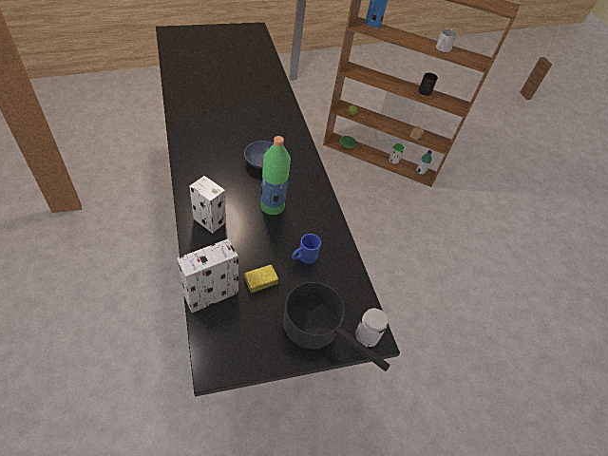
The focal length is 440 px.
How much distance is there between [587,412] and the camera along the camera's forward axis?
7.401 ft

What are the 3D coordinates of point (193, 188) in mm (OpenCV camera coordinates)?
(-354, -126, 1385)

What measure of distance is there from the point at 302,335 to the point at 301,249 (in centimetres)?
29.9

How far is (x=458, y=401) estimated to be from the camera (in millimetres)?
2206

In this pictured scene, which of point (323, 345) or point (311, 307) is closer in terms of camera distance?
point (323, 345)

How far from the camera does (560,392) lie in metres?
2.303

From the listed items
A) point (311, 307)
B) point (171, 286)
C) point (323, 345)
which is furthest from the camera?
point (171, 286)

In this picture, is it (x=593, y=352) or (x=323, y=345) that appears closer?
(x=323, y=345)

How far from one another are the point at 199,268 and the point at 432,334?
165.8 centimetres

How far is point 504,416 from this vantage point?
2189mm

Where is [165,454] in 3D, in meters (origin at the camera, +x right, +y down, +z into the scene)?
(-0.604, 0.990, 1.885)

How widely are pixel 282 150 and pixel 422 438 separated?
5.025 ft

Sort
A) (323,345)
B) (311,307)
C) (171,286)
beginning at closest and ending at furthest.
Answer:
1. (323,345)
2. (311,307)
3. (171,286)

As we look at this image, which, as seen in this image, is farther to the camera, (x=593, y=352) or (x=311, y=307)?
(x=593, y=352)

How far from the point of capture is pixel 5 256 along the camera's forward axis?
2.388 m

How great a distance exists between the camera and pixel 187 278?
45.23 inches

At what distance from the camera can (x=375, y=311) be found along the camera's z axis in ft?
4.083

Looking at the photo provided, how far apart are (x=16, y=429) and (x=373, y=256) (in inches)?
79.50

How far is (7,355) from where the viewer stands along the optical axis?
2052mm

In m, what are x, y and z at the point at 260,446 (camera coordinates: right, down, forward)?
(-0.195, 0.977, 1.958)

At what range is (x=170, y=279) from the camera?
2.426 metres

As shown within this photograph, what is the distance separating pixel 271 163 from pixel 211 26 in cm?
137.7

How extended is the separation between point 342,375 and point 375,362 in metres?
1.128
